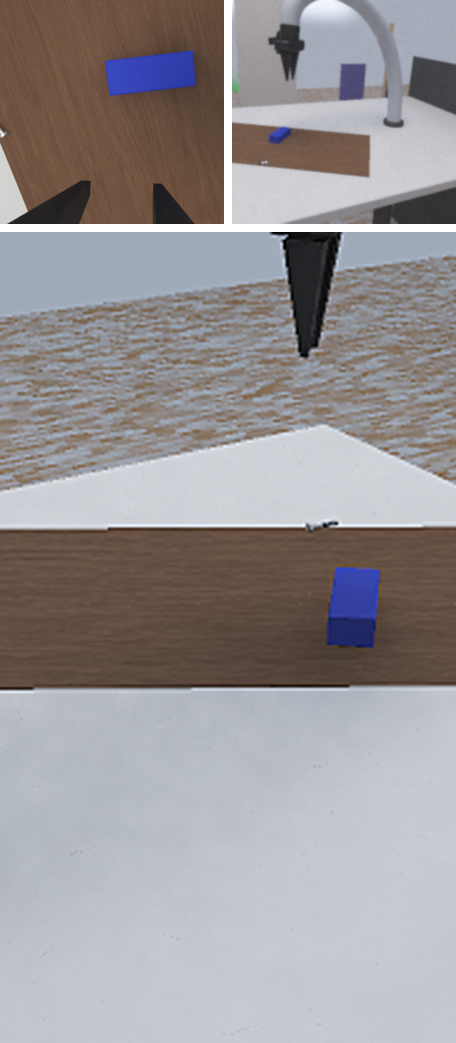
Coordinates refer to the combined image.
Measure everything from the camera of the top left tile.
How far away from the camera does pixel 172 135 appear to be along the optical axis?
1.081 ft

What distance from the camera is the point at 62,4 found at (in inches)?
12.84

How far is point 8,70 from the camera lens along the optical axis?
344 mm

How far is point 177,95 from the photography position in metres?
0.32

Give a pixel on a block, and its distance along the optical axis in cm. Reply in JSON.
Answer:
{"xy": [150, 73], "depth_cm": 29.6}

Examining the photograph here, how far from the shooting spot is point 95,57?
1.080 ft

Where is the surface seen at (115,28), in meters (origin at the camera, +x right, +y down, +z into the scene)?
(0.005, -0.097, 0.322)

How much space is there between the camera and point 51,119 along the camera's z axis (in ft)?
1.14

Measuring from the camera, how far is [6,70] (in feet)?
1.13

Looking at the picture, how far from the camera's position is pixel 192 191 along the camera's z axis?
0.34 m

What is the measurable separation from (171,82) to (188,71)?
2.2 cm

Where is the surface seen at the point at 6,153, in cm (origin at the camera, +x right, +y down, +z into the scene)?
(-12.9, 5.3, 35.9)
